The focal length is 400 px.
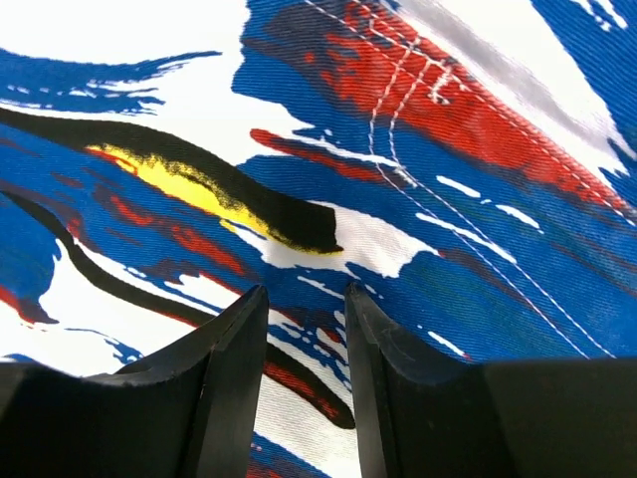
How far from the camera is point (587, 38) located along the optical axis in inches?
3.48

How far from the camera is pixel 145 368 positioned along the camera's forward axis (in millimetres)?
72

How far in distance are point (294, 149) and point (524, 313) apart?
87 millimetres

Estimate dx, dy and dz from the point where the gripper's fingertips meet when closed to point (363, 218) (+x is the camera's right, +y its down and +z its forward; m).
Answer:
(0.019, -0.027, -0.024)

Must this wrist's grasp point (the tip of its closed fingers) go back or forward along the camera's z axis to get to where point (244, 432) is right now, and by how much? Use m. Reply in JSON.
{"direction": "back", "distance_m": 0.053}

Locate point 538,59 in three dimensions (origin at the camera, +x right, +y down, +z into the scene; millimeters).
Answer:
(51, -43, 91)

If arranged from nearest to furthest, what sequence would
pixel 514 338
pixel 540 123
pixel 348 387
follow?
pixel 540 123 < pixel 514 338 < pixel 348 387

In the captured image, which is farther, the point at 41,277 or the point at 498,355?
the point at 41,277

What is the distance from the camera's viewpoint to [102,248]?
154 millimetres

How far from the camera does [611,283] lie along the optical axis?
11.0 centimetres

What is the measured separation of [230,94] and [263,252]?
5.3 centimetres

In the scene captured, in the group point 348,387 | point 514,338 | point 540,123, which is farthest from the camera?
point 348,387

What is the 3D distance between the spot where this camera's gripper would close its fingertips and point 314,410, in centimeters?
4.9

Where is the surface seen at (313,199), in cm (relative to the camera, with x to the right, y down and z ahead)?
(-0.2, -1.4, 12.7)

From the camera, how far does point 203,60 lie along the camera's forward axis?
0.115 meters

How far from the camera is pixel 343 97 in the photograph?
10.8 cm

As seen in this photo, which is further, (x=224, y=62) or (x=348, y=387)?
(x=348, y=387)

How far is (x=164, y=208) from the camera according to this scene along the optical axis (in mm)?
143

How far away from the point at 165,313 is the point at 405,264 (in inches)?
3.84

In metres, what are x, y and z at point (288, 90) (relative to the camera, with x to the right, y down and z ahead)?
(-0.009, -0.043, 0.112)

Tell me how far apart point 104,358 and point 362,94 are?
0.159 m

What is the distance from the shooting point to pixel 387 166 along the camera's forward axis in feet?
0.373

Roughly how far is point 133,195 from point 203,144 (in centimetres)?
3.7

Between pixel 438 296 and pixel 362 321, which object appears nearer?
pixel 362 321

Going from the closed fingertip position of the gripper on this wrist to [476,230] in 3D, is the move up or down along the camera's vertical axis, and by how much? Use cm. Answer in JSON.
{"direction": "up", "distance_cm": 2.3}

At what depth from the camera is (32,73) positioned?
0.454 feet

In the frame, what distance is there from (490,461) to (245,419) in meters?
0.080
